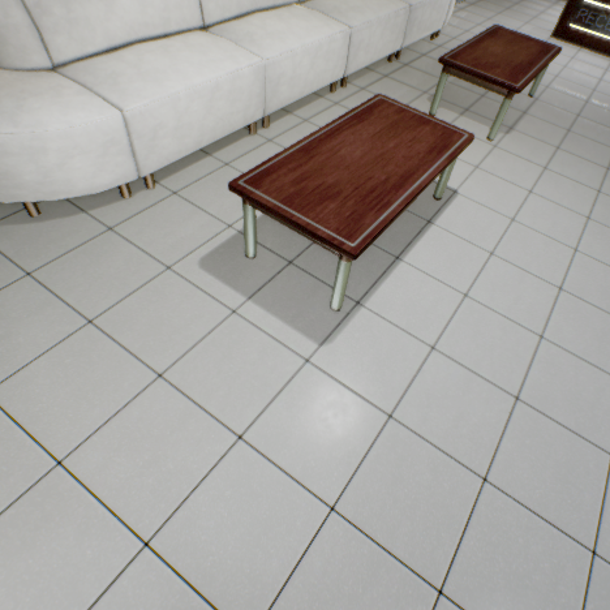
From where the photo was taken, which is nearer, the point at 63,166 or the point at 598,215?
the point at 63,166

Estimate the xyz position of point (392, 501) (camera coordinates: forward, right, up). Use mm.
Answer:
(1777, 383, -831)

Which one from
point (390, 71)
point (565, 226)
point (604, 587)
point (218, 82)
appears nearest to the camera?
point (604, 587)

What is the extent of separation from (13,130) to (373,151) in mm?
1906

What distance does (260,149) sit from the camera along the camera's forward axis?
3.37 m

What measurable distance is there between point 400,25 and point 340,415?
4.39 metres

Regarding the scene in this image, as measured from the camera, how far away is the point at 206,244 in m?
2.65

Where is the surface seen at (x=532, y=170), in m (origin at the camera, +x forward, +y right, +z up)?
(3.56, 2.08, 1.23)

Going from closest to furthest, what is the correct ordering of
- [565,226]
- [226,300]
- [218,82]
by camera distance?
[226,300], [218,82], [565,226]

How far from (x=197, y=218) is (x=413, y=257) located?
145cm

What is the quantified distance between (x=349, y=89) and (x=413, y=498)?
155 inches

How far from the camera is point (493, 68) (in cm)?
360

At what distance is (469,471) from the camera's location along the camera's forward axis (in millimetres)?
1870

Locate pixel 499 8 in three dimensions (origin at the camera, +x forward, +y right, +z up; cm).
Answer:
(686, 345, 523)

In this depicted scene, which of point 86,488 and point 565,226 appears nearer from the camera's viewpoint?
point 86,488

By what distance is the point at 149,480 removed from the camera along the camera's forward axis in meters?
1.79

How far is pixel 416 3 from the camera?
14.6 ft

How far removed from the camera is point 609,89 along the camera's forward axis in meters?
5.01

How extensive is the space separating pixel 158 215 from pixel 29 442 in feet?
4.87

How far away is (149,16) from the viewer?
287 cm

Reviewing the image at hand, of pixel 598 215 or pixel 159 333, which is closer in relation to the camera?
pixel 159 333

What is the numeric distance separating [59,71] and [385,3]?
10.8ft

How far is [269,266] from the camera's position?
257cm
